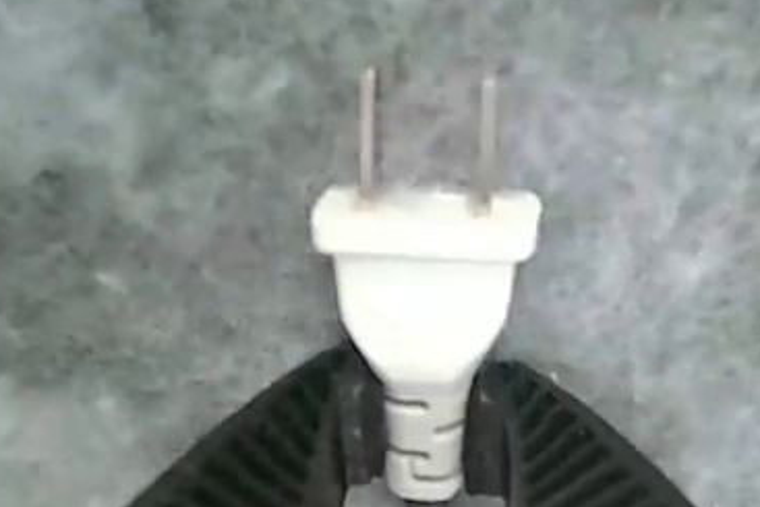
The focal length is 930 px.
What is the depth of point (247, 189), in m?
0.11
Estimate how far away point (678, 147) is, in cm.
10.7
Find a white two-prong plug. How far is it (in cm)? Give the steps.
Position in the image: (425, 259)
Opposite edges: (318, 249), (508, 307)
Size in pixels = √((508 - 318)² + (307 - 249)²) = 199 px
True size ≈ 2.3 cm
Depth = focal length · true size / size in pixels = 930 · 2.3 / 199 = 10.7 cm
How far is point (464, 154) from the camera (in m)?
0.11
